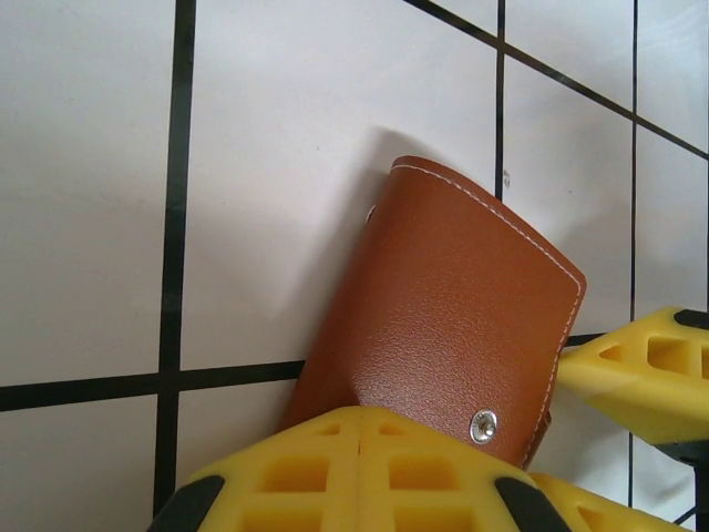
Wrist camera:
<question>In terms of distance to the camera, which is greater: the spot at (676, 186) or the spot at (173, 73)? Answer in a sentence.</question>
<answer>The spot at (676, 186), it's more distant.</answer>
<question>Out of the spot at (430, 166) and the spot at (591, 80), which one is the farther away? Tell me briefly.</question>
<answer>The spot at (591, 80).</answer>
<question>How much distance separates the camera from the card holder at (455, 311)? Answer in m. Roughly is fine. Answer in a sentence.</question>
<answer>I'd estimate 0.10 m.</answer>
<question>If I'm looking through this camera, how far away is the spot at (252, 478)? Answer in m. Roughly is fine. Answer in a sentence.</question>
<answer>It's roughly 0.06 m from the lens.</answer>
